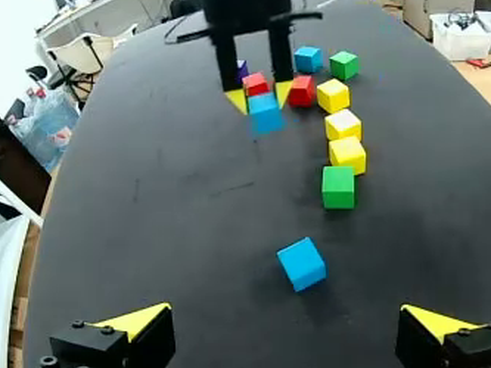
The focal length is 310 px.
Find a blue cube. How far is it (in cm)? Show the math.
Position in the image: (301, 259)
Edges: (293, 245), (313, 284)
Span in pixels = sqrt((313 - 293)^2 + (284 - 245)^2) = 44 px
True span: about 3.7 cm
Distance from the camera = focal length * true span / span in pixels = 310 * 3.7 / 44 = 26.1 cm
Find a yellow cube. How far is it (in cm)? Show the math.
Position in the image: (347, 152)
Edges: (329, 156), (366, 156)
Span in pixels = 366 - 329 = 37 px
True span: about 3.8 cm
Distance from the camera = focal length * true span / span in pixels = 310 * 3.8 / 37 = 31.8 cm
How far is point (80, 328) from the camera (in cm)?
7.4
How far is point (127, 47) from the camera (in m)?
0.697
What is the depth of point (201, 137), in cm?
40.5
